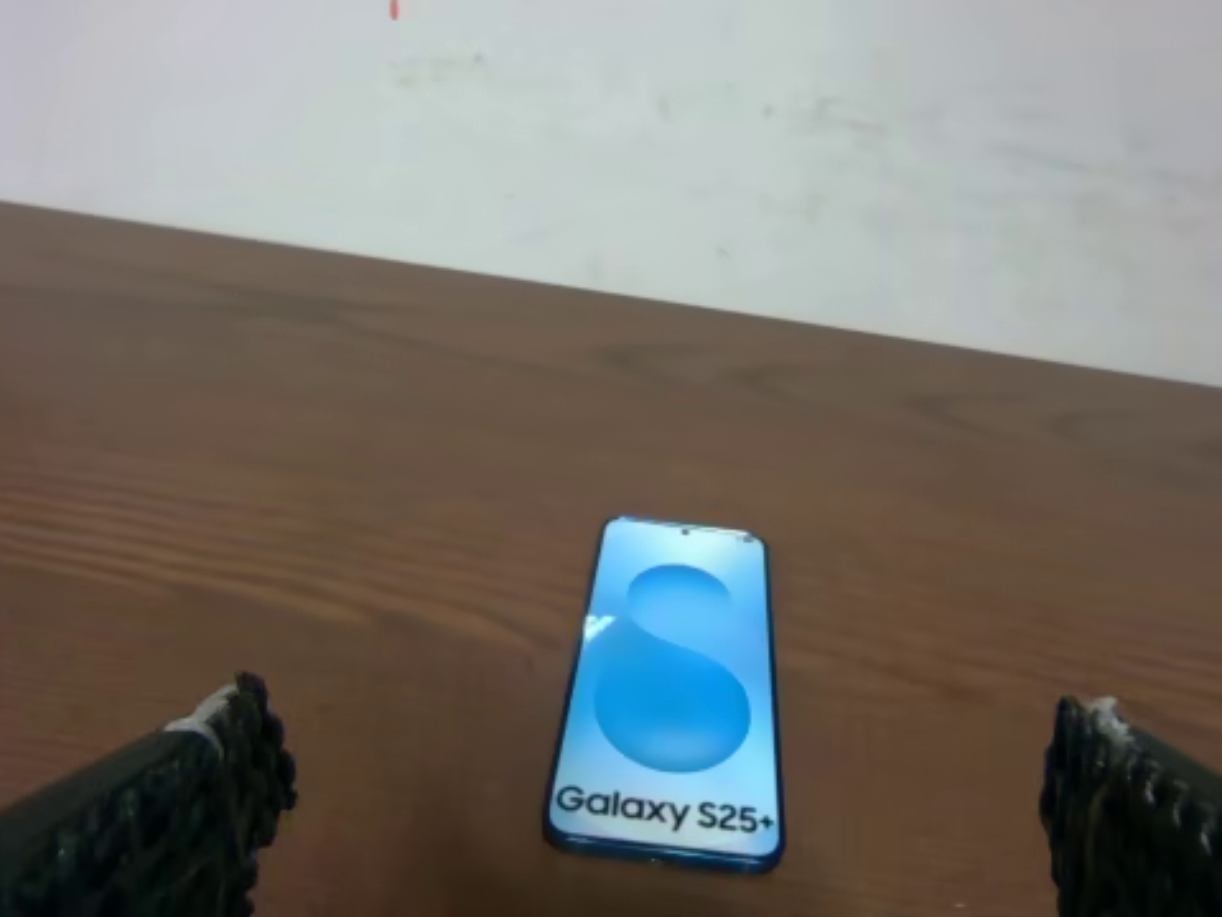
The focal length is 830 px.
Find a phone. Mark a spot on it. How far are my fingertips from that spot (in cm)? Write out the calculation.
Where the fingertips would meet: pixel (662, 752), depth ≈ 9.5 cm
Phone: pixel (668, 773), depth ≈ 26.7 cm
Ahead = object depth - fingertip depth = 26.7 - 9.5 = 17.2 cm
Right of the fingertips ≈ 0.0 cm
Down from the fingertips ≈ 6.8 cm
Straight-line distance = √(ahead² + right² + down²) = √(17.2² + 0.0² + 6.8²) = 18.5 cm
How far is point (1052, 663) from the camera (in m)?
0.347
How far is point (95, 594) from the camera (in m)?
0.305
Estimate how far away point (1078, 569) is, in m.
0.405
